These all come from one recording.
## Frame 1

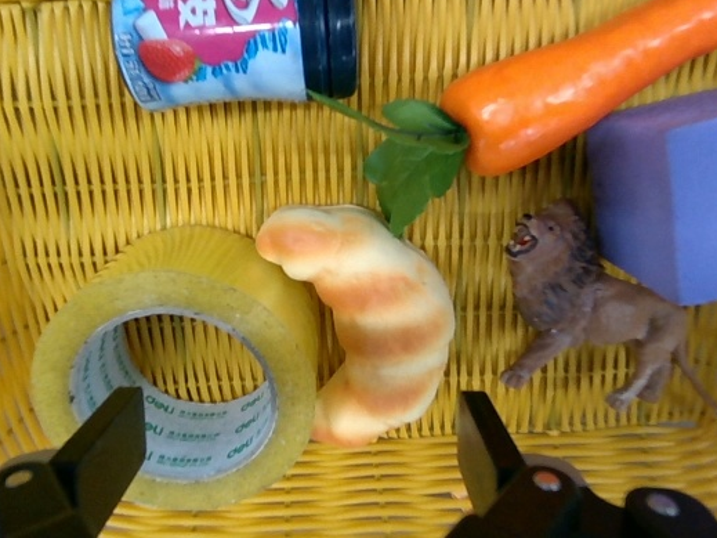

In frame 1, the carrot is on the right.
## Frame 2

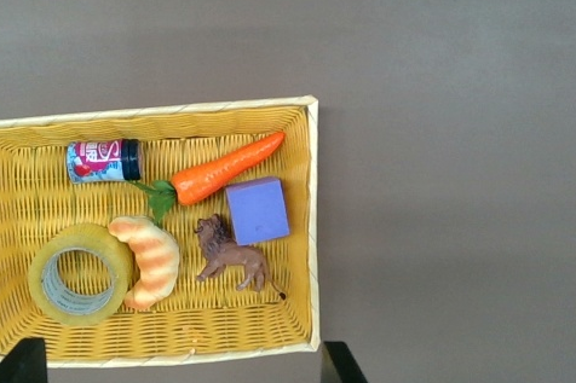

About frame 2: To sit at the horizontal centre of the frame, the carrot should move right.
